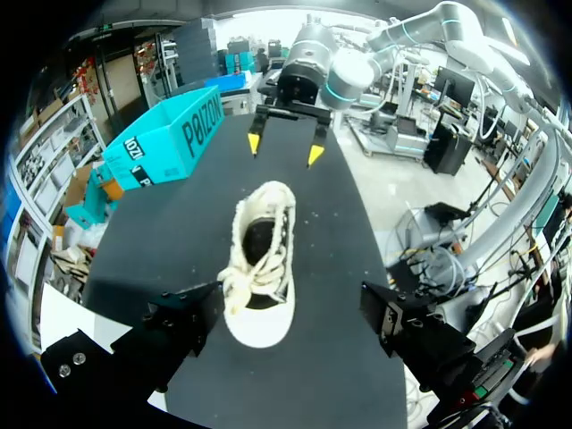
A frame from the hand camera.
Query: Judging by the image, how wide do you think the shoe is? I need it in cm.
Result: ~7.5 centimeters.
